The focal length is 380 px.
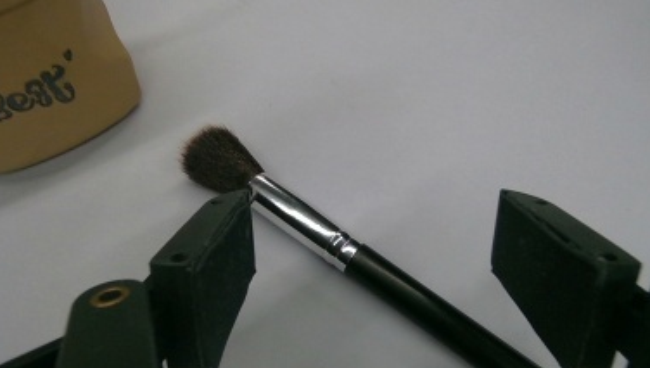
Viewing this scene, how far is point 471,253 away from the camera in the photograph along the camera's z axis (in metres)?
0.133

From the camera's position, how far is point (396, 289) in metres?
0.117

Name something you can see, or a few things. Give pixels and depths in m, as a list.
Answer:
- makeup brush (332, 241): 0.126 m

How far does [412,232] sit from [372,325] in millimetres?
37

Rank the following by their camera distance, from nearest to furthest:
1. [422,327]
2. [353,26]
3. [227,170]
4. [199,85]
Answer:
[422,327], [227,170], [199,85], [353,26]

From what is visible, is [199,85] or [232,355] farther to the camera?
[199,85]

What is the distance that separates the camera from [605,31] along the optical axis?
198 millimetres

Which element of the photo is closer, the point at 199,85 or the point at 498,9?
the point at 199,85

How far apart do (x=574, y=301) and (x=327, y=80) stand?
0.140 metres

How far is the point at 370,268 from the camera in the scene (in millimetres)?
120

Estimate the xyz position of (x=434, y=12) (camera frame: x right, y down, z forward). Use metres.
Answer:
(0.061, -0.095, 0.207)

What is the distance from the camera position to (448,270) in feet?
0.425

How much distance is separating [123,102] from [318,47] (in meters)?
0.095

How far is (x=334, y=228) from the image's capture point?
0.129 meters

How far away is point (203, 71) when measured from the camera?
0.604 ft

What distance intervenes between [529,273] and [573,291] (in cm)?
1.4

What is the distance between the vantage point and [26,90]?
128 millimetres

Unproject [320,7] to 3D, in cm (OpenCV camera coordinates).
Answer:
(-0.2, -9.8, 21.0)
